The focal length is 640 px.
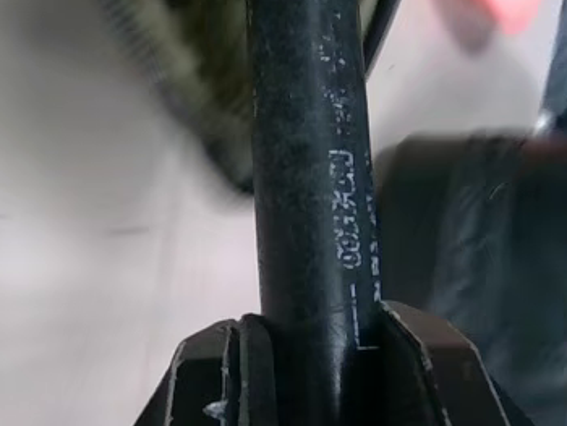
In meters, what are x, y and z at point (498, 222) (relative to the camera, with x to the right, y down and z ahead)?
(0.101, 0.005, 0.309)

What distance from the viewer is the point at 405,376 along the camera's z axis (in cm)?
7.8

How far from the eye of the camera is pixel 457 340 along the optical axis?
81mm

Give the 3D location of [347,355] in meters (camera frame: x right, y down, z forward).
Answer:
(0.009, 0.020, 0.089)

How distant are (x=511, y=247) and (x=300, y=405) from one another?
0.24 metres

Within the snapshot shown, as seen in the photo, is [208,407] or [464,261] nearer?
[208,407]

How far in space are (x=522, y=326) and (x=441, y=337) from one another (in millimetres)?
234

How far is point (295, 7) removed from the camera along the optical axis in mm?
104

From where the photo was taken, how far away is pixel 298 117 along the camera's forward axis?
0.10m

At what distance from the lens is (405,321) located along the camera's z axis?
0.288ft

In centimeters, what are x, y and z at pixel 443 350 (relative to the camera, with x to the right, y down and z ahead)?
(1.9, 1.7, 7.8)

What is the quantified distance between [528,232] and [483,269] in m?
0.03

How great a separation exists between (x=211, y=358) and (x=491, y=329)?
0.820 ft

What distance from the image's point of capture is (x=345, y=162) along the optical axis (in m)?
0.10

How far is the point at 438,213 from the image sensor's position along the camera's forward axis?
32.6 cm

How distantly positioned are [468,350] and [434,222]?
9.91 inches

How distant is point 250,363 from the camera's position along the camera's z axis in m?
0.08

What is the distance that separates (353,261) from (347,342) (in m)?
0.01

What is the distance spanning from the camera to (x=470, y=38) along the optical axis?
0.45 m
